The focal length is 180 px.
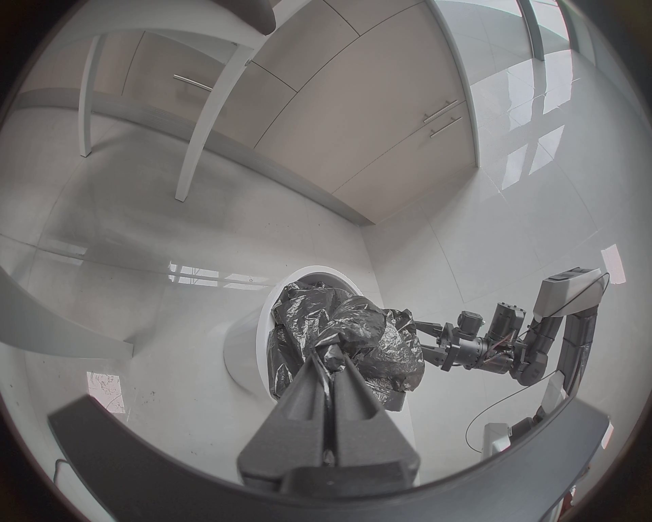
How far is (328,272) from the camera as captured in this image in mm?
288

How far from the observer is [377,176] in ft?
2.28

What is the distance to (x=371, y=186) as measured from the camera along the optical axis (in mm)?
746

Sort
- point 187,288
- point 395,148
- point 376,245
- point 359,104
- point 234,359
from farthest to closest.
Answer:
point 376,245, point 395,148, point 359,104, point 187,288, point 234,359

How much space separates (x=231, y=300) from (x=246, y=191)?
375 millimetres

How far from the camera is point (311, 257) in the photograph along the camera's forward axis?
0.67m

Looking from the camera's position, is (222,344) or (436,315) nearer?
(222,344)

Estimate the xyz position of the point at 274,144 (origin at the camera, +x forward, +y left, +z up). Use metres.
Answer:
(0.491, 0.164, 0.375)

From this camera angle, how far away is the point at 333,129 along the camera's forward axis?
48.1cm

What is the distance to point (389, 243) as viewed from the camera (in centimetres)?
96.7

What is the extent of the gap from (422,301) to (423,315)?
7.0 cm

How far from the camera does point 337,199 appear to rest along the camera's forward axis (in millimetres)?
868

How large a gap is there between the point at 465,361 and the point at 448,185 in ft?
2.90

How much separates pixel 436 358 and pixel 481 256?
688 millimetres

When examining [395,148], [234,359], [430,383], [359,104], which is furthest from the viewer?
[430,383]

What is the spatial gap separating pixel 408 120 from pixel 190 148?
0.64 m

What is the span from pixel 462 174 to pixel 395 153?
45.3cm

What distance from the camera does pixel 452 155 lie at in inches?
23.92

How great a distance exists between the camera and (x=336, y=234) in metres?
0.88

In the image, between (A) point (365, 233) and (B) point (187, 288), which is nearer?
(B) point (187, 288)

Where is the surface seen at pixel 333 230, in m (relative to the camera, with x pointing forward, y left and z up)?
(0.870, -0.038, 0.153)

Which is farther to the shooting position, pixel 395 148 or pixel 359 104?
pixel 395 148

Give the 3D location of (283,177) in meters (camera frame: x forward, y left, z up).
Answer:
(0.683, 0.176, 0.350)
